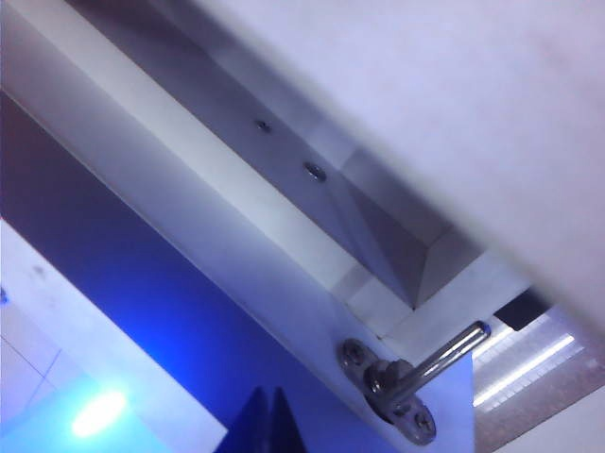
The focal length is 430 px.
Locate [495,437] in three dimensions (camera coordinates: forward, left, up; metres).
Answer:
(0.852, -0.371, -0.420)

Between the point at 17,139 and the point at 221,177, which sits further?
the point at 221,177

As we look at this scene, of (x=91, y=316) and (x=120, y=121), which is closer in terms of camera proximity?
(x=91, y=316)

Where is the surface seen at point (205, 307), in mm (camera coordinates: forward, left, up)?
(121, 29, -23)

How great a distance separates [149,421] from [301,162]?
11.9 centimetres

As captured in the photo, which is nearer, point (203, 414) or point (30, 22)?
point (203, 414)

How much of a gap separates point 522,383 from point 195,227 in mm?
837

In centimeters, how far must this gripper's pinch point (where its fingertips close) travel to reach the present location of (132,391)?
3.5

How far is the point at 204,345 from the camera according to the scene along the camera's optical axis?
0.11 meters

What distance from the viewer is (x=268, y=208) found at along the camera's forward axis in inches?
6.40

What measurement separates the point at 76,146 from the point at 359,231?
106mm

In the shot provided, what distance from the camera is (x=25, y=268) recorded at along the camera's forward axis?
0.10m

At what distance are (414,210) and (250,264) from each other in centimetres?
8.9

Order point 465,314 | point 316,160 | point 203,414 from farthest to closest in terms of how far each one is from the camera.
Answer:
1. point 316,160
2. point 465,314
3. point 203,414

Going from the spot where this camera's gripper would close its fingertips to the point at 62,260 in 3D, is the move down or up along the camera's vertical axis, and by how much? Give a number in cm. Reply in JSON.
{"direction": "up", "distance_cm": 2.9}

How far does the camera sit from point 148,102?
0.16m

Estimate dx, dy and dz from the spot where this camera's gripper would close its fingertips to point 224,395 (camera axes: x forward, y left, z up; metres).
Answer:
(0.008, 0.011, -0.004)

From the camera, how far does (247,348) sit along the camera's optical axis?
0.12m

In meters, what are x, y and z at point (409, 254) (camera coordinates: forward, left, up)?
(0.190, -0.045, -0.013)

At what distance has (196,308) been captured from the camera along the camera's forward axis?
11.9 centimetres

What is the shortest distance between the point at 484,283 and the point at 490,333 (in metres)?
0.03

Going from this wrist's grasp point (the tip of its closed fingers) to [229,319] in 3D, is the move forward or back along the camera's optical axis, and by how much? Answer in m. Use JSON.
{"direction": "forward", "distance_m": 0.027}

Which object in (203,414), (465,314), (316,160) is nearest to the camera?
(203,414)

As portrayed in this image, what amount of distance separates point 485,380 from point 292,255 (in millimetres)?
790

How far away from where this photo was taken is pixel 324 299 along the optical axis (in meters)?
0.16

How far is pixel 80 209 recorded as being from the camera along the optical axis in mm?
120

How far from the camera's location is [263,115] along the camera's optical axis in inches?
7.96
